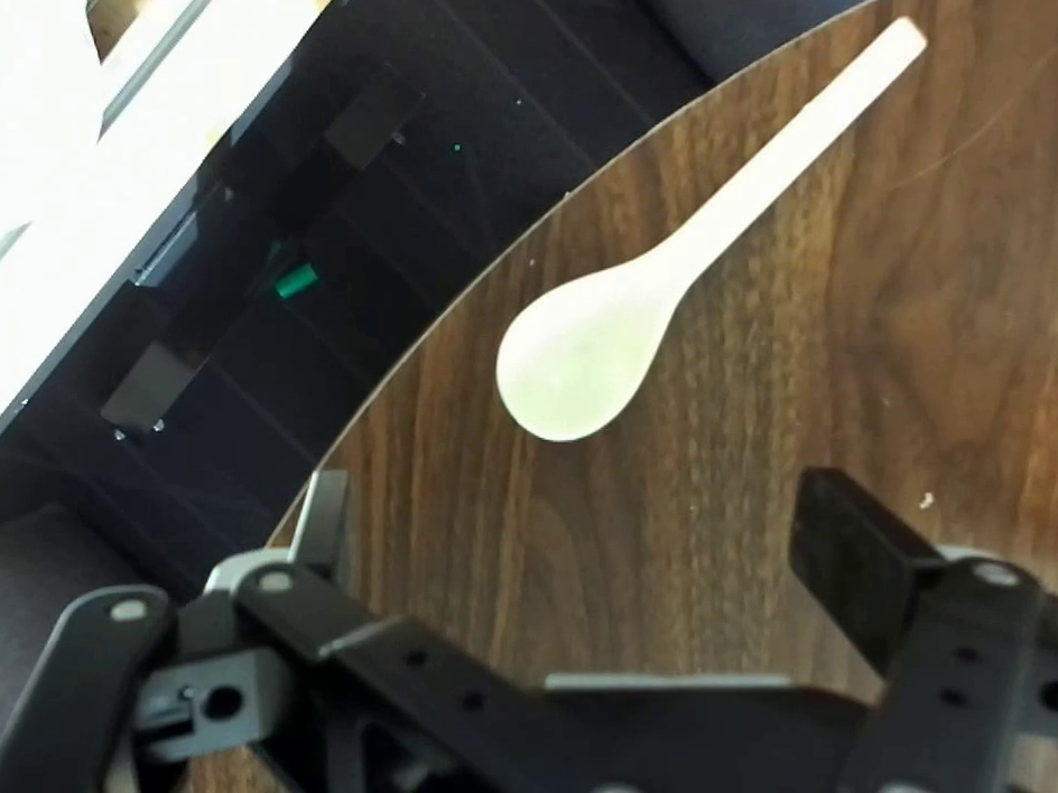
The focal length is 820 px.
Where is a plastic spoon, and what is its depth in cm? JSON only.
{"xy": [583, 362], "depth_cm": 21.7}
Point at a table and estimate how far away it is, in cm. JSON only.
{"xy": [968, 301], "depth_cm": 23.1}
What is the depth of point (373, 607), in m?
0.230
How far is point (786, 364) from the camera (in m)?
0.229
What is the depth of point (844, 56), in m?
0.221
